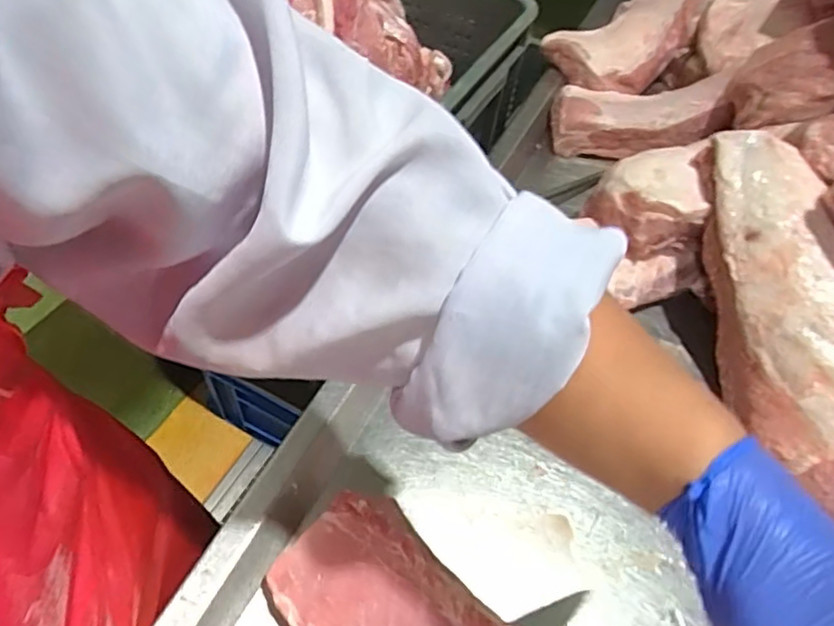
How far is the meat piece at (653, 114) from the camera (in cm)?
90.3
